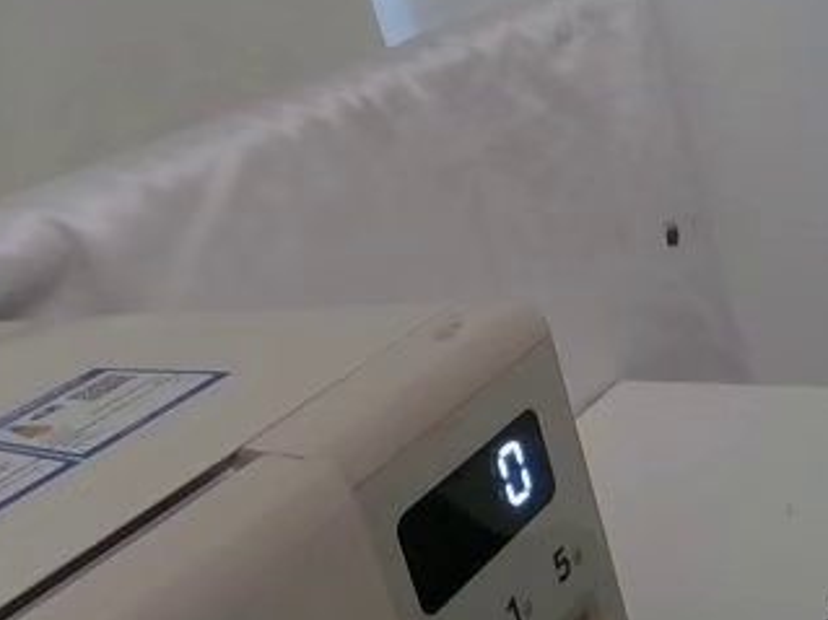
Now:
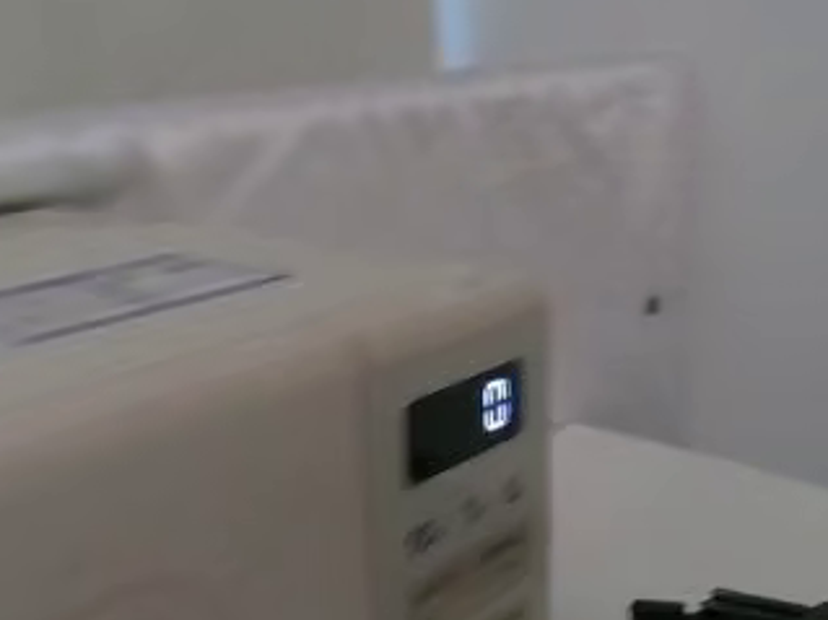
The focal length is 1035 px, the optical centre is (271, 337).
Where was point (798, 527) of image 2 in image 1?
out of view
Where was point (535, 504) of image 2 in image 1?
[596, 565]
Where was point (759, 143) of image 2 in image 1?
[737, 39]
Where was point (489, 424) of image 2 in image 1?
[513, 499]
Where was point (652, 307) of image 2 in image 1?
[670, 237]
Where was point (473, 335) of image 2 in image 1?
[467, 403]
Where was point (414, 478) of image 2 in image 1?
[437, 600]
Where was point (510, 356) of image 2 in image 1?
[516, 412]
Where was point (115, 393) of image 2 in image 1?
out of view
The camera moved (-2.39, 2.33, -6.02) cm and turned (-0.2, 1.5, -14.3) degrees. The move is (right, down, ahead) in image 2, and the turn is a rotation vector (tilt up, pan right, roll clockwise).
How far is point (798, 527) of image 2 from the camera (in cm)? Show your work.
Match in image 1: out of view, so can't triangulate
Depth ≈ 67.3 cm
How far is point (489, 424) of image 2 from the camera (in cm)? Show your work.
Match in image 1: (513, 499)
Lens distortion: small
With the camera's turn undone = (513, 499) rotated by (0.2, -1.5, 14.3) degrees = (438, 546)
Shift in y = 546 − 424 = 122 px
Pixels from centre = 546 − 337 = 209 px
Depth = (focal length × move down − pixels from centre × move ahead) ÷ shift = (1035 × 2.33 − 209 × (-6.02)) ÷ 122 = (2411.55 − (-1258.18)) ÷ 122 = 3669.73 ÷ 122 = 30.1 cm
